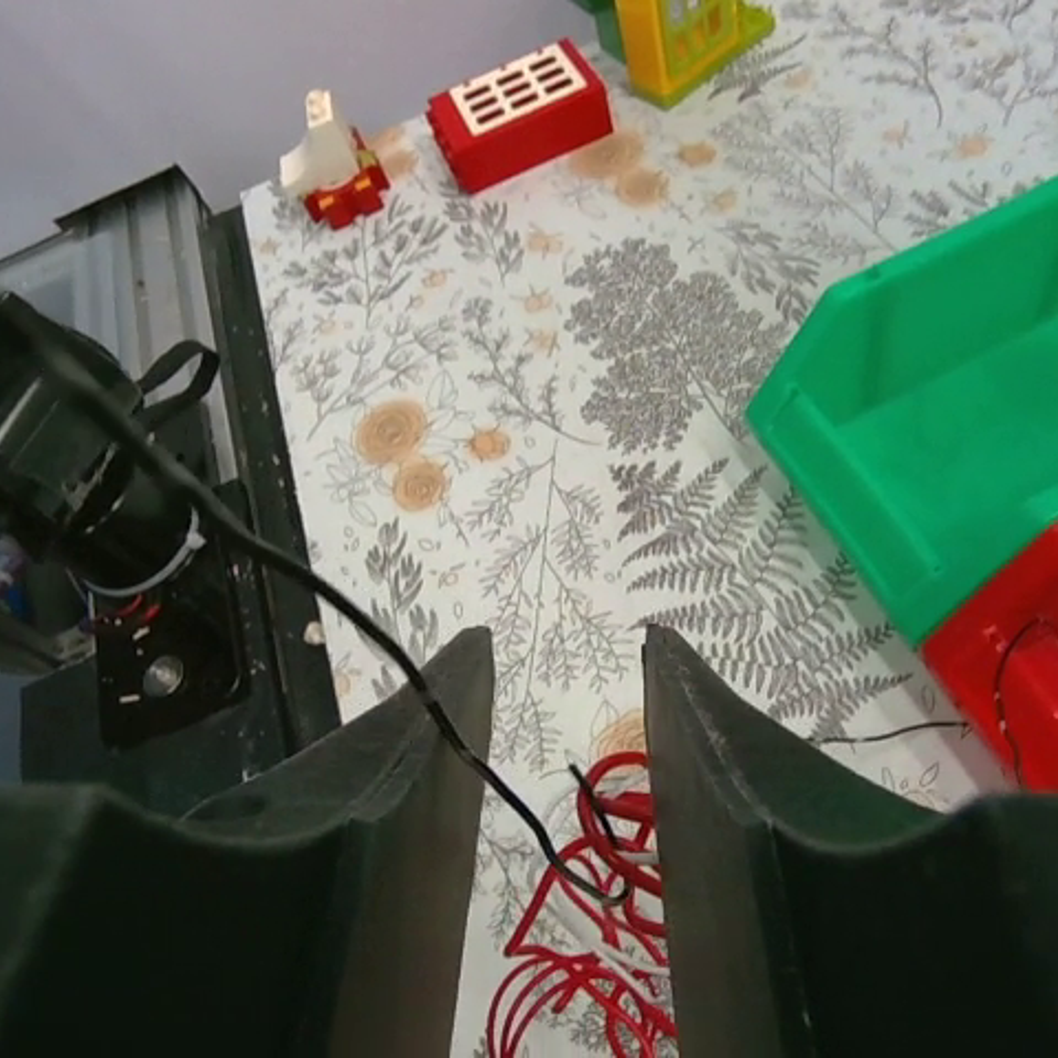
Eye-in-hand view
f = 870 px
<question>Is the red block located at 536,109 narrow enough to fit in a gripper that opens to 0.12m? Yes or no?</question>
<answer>yes</answer>
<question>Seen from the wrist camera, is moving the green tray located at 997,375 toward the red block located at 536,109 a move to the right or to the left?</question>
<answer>left</answer>
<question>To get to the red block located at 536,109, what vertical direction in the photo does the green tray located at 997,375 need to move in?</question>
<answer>up</answer>
